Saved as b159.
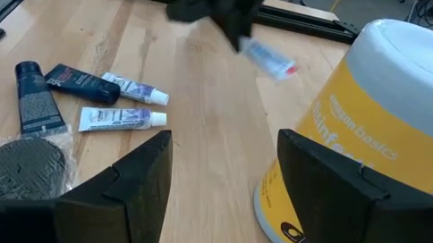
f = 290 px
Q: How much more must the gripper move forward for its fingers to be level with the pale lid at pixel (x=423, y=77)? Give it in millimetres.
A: 56 millimetres
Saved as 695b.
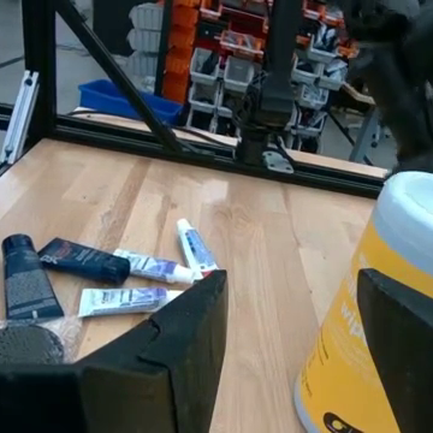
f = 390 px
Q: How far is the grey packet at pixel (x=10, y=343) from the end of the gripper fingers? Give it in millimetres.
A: 305 millimetres
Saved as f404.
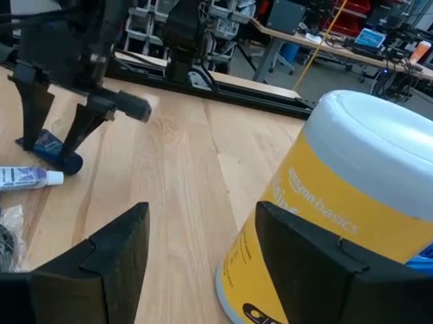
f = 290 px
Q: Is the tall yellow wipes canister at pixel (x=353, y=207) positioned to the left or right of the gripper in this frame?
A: right
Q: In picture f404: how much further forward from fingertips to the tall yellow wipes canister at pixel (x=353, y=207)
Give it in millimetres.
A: 54 millimetres
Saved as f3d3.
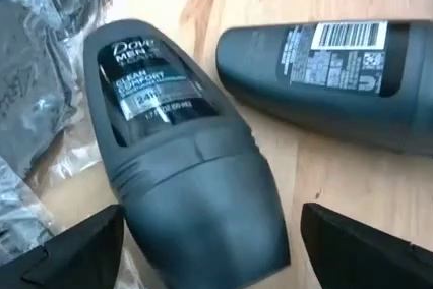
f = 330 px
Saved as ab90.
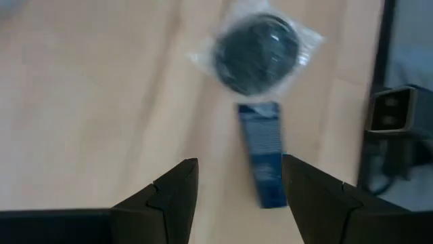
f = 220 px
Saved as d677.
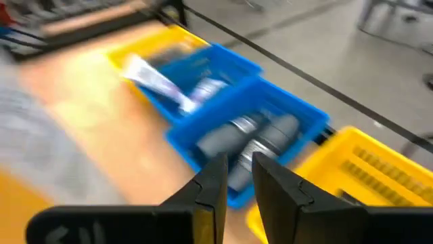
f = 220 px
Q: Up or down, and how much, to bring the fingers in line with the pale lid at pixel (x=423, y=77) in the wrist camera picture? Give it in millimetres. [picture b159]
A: up: 7 millimetres
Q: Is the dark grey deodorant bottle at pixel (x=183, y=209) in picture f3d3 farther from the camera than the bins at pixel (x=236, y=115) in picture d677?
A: no
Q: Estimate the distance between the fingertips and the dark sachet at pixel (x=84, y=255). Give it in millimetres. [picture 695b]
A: 356 millimetres
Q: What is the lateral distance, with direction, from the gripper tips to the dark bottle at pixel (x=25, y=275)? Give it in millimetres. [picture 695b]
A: left: 228 millimetres
